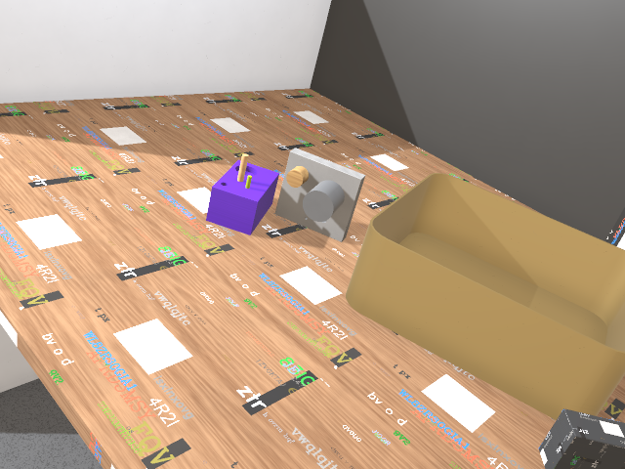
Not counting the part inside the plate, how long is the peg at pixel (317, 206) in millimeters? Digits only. 54
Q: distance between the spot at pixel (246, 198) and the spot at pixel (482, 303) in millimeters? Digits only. 396
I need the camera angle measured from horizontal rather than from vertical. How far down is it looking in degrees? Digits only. 29
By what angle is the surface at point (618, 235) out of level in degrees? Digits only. 90
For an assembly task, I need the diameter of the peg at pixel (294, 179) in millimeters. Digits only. 30
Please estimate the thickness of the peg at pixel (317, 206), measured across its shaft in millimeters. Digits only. 53
